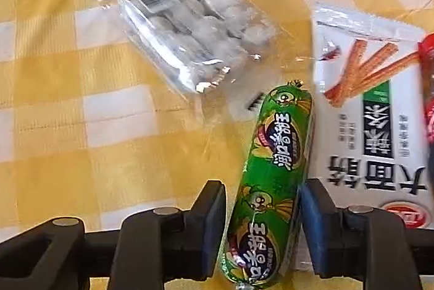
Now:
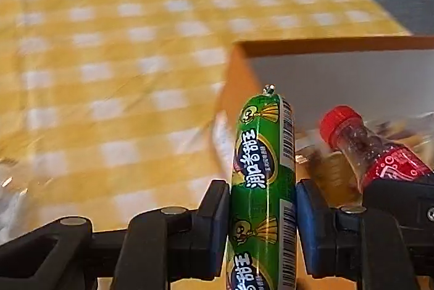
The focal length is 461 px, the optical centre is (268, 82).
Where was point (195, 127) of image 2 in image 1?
out of view
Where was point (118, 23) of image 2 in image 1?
out of view
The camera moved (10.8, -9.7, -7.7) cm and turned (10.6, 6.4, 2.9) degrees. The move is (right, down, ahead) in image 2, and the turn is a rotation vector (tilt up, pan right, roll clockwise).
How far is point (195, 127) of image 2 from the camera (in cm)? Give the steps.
Same point in image 1: out of view, so can't triangulate
Estimated depth ≈ 42.8 cm
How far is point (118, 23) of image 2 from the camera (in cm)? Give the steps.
Same point in image 1: out of view, so can't triangulate
Estimated depth ≈ 52.2 cm
